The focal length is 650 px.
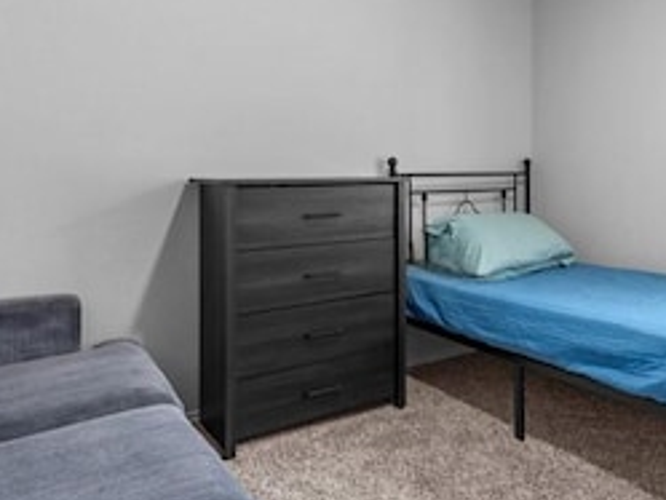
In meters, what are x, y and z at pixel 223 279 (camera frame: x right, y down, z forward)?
(-0.39, 0.10, 2.83)

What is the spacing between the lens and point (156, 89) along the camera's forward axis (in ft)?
10.2

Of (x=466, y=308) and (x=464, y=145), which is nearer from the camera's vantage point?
(x=466, y=308)

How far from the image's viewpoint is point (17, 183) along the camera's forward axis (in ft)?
9.60

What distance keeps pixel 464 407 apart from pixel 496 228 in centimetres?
91

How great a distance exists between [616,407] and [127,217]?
7.82 ft

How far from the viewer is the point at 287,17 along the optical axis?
333 centimetres

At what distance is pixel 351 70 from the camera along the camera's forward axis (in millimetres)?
3526

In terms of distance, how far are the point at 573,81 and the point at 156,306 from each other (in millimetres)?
2605

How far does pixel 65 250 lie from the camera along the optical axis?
3.04 meters

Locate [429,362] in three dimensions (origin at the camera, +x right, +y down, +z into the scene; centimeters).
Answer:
(61, 64, 394)

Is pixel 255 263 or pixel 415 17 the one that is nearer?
pixel 255 263

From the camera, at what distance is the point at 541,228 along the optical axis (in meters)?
3.53

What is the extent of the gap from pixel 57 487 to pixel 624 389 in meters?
1.66

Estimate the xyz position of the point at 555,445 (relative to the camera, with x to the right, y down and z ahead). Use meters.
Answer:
(0.94, 0.80, 2.69)

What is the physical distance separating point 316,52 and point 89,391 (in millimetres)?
1966

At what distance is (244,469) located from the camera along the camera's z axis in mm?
2767

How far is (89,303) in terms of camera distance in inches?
123

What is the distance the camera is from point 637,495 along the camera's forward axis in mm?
2231

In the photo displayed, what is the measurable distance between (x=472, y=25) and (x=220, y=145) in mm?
1714
